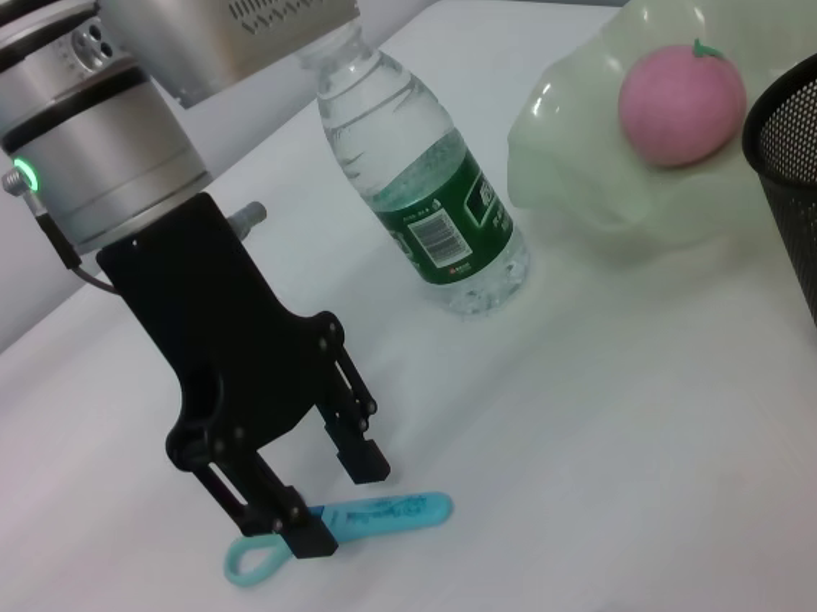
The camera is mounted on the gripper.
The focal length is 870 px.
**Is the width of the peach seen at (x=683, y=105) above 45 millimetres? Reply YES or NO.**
YES

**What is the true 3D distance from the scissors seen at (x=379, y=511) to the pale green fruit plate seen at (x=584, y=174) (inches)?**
8.5

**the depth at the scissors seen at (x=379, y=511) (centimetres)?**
39.2

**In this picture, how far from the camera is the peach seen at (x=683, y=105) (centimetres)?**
44.2

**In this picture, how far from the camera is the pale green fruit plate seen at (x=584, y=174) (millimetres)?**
490

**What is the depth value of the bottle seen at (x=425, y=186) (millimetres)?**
424

